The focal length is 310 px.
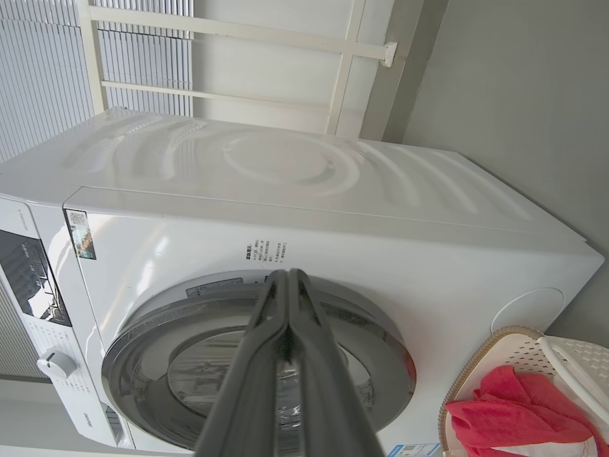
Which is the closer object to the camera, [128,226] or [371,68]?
[128,226]

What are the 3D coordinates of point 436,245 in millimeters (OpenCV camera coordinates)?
(157, 20, 385)

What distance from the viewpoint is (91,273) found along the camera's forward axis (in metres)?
0.38

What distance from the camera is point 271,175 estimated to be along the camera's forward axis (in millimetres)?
437

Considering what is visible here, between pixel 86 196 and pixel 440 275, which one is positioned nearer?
pixel 86 196

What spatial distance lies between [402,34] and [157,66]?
82.0 centimetres

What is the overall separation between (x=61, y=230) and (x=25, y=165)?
122 millimetres

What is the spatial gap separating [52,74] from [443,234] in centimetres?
131.6

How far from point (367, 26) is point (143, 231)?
3.440 ft

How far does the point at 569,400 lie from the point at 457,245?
0.811 feet

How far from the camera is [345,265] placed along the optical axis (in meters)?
0.40

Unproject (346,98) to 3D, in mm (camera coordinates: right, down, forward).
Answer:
(155, -482, 1165)

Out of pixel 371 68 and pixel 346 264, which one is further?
pixel 371 68

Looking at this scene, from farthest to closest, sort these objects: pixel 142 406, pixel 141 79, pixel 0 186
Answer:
pixel 141 79
pixel 142 406
pixel 0 186

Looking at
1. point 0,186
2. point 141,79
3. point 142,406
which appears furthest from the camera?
point 141,79

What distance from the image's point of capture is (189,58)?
99.8 cm

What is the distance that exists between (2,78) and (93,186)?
112.1 cm

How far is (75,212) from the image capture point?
1.061ft

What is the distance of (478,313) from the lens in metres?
0.45

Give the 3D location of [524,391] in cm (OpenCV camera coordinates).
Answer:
(29.3, 21.8, 42.6)

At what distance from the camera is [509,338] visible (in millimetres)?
419

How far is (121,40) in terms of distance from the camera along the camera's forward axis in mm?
948

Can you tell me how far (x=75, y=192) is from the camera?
13.43 inches
